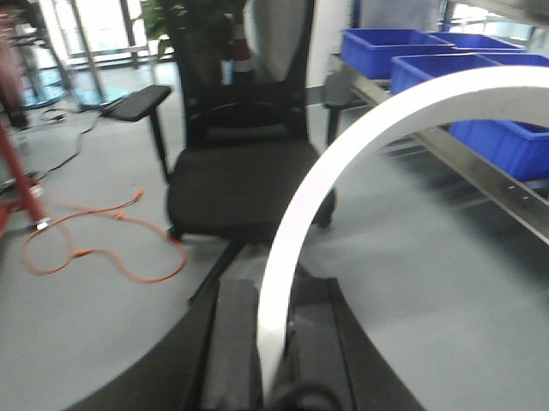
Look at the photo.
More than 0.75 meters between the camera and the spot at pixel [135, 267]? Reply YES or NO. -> YES
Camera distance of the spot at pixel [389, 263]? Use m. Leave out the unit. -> 1.61
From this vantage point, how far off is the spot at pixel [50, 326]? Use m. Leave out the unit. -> 1.43
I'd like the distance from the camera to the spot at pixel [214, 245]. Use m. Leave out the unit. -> 1.73
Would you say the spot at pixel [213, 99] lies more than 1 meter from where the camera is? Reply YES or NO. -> YES
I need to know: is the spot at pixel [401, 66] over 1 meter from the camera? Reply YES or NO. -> YES
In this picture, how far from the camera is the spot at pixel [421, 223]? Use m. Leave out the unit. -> 1.79
